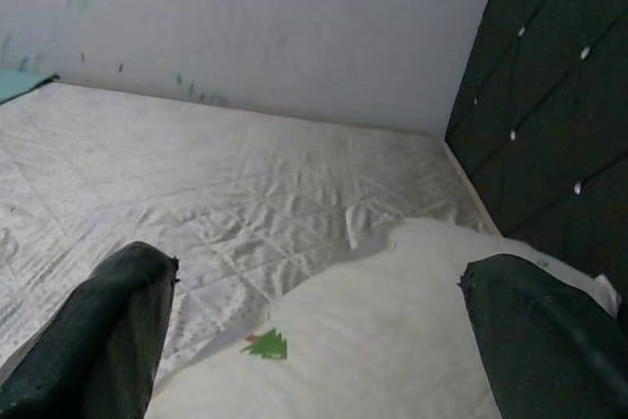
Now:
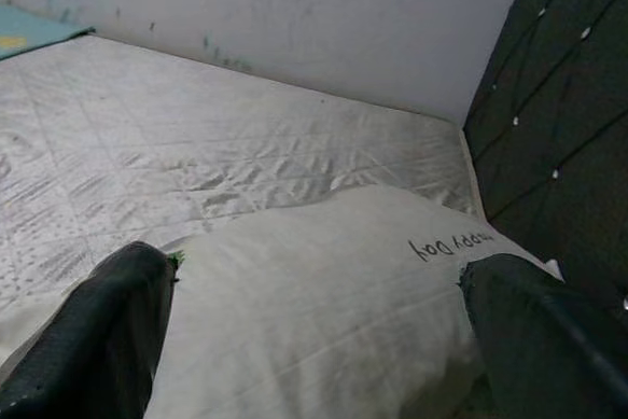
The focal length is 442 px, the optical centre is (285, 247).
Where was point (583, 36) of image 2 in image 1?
[582, 56]
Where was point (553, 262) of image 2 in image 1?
[601, 277]
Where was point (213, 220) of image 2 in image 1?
[248, 273]
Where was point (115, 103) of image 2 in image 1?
[105, 156]
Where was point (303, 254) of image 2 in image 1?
[402, 316]
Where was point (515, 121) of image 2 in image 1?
[513, 135]
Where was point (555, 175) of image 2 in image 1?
[577, 190]
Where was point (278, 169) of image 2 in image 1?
[291, 207]
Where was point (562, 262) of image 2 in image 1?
[611, 275]
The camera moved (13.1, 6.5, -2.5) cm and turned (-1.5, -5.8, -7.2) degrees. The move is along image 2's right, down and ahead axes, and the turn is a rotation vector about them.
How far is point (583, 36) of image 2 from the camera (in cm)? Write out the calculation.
Same point in image 1: (582, 56)
Lens distortion: small
With the camera's turn undone = (582, 56) rotated by (1.5, 5.8, 7.2) degrees = (681, 71)
Parallax in x = 681 - 583 = 98 px
Pixels from centre = 681 - 285 = 396 px
Depth = (focal length * move right - pixels from centre * move ahead) / parallax = (442 * 13.1 - 396 * (-2.5)) / 98 = (5790.2 - (-990)) / 98 = 6780.2 / 98 = 69.2 cm
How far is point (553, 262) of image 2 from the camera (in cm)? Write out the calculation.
Same point in image 1: (601, 277)
Lens distortion: small
With the camera's turn undone = (601, 277) rotated by (1.5, 5.8, 7.2) degrees = (667, 313)
Parallax in x = 667 - 553 = 114 px
Pixels from centre = 667 - 285 = 382 px
Depth = (focal length * move right - pixels from centre * move ahead) / parallax = (442 * 13.1 - 382 * (-2.5)) / 114 = (5790.2 - (-955)) / 114 = 6745.2 / 114 = 59.2 cm
